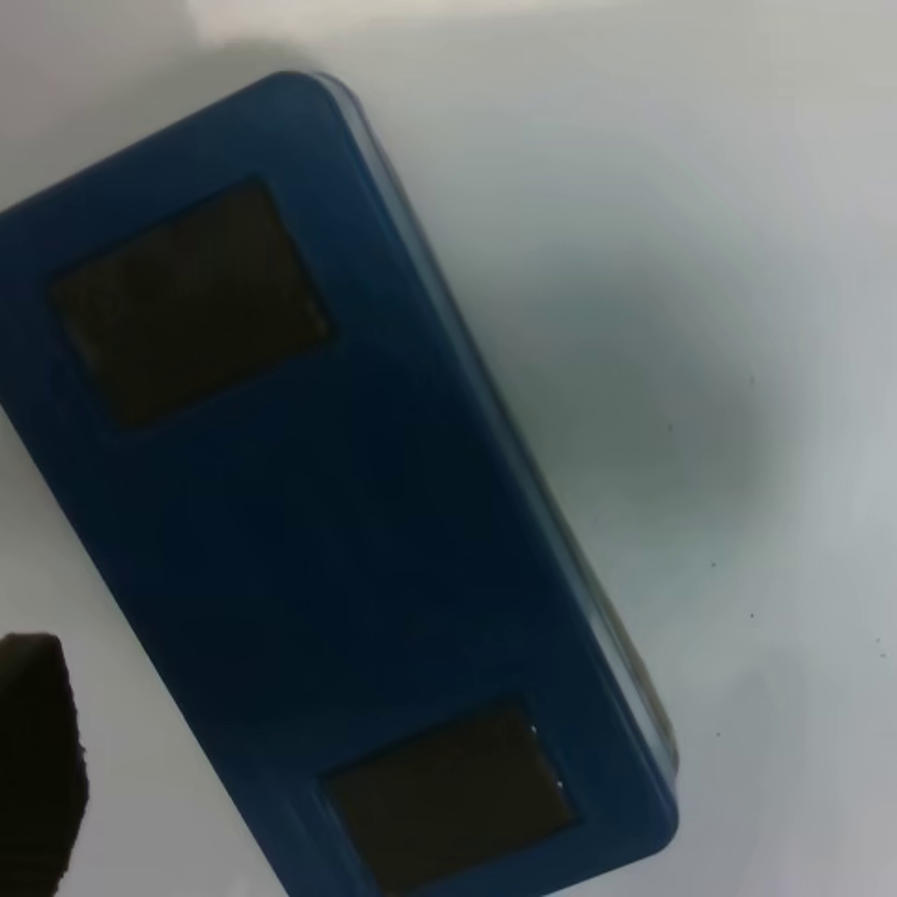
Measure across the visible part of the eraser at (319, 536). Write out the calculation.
True size ≈ 5.7 cm
Edges: (134, 631), (517, 436)
Size in pixels = √((517 − 134)² + (631 − 436)²) = 430 px
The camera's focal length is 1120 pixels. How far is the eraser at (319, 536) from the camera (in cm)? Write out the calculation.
Depth = focal length × true size / size in pixels = 1120 × 5.7 / 430 = 14.8 cm
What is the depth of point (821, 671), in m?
0.17
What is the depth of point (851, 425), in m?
0.16
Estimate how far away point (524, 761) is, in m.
0.15
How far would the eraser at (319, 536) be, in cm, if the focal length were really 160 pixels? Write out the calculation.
Depth = focal length × true size / size in pixels = 160 × 5.7 / 430 = 2.1 cm
